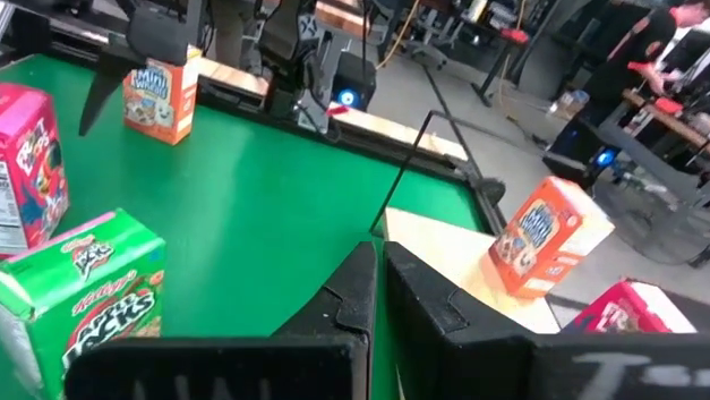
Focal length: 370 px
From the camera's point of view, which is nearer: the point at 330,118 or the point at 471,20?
point at 330,118

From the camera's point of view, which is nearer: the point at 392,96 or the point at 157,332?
point at 157,332

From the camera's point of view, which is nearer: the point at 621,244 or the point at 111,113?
point at 111,113

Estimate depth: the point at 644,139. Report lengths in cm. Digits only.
302

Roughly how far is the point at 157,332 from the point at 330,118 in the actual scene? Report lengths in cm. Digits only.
47

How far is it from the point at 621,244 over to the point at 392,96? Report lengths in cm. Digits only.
211

